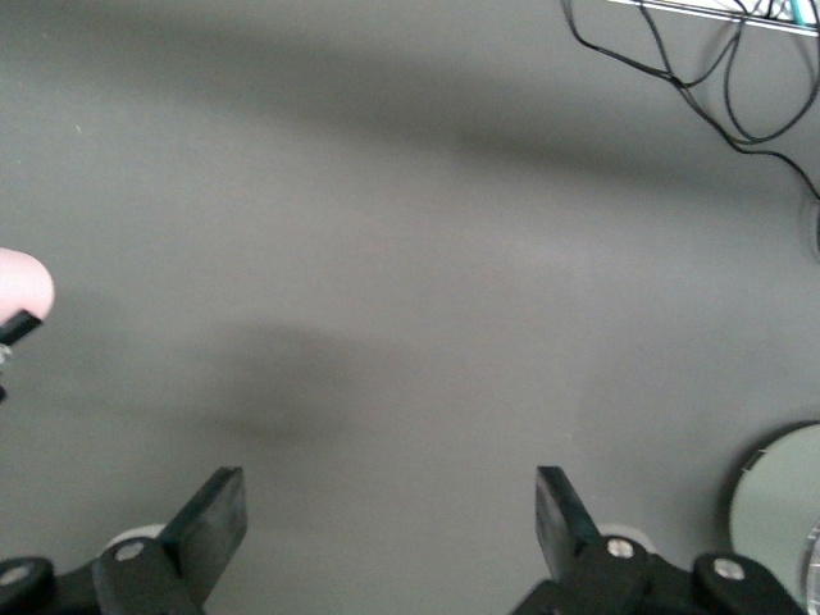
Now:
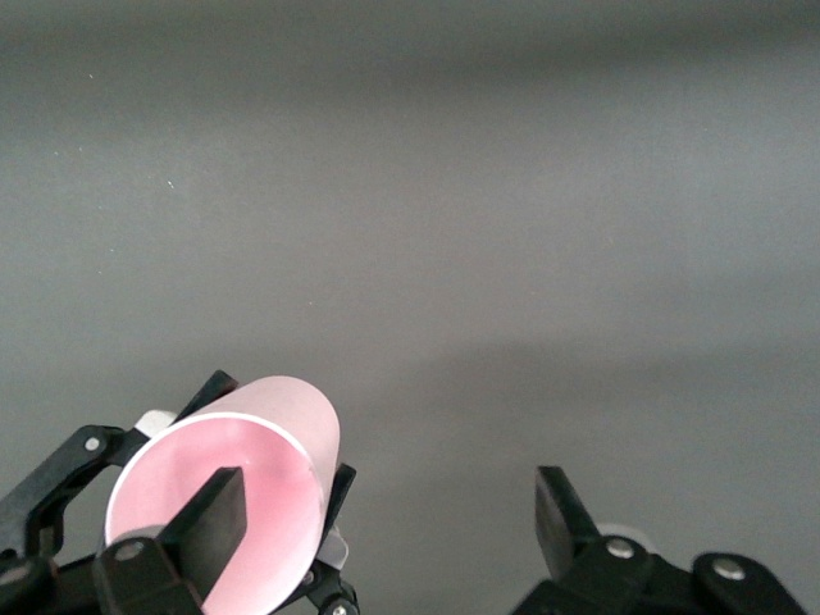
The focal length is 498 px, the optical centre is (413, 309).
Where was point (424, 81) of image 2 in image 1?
[276, 115]
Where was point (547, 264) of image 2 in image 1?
[328, 270]
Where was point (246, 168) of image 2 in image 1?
[135, 135]
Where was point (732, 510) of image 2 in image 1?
[422, 502]
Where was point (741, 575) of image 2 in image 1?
on the gripper
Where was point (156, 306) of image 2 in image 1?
[39, 212]
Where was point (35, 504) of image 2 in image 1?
out of view
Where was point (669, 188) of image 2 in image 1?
[428, 243]
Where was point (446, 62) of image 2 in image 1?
[295, 107]
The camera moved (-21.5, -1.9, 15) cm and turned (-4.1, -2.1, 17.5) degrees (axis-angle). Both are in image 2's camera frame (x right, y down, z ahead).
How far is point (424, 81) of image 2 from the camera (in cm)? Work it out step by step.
Match in image 1: (276, 115)
Lens distortion: small
Corrected for the turn = (276, 115) rotated by (4.1, 2.1, -17.5) degrees = (234, 125)
Shift in x = 234 − 424 = -190 px
Pixels from centre = 234 − 413 = -179 px
Depth = (focal length × move right − pixels from centre × move ahead) / shift = (498 × (-21.5) − (-179) × 15) / (-190) = (-10707 − (-2685)) / (-190) = -8022 / (-190) = 42.2 cm
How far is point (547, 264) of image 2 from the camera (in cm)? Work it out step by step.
Match in image 1: (328, 270)
Lens distortion: small
Corrected for the turn = (328, 270) rotated by (4.1, 2.1, -17.5) degrees = (333, 260)
Shift in x = 333 − 547 = -214 px
Pixels from centre = 333 − 413 = -80 px
Depth = (focal length × move right − pixels from centre × move ahead) / shift = (498 × (-21.5) − (-80) × 15) / (-214) = (-10707 − (-1200)) / (-214) = -9507 / (-214) = 44.4 cm
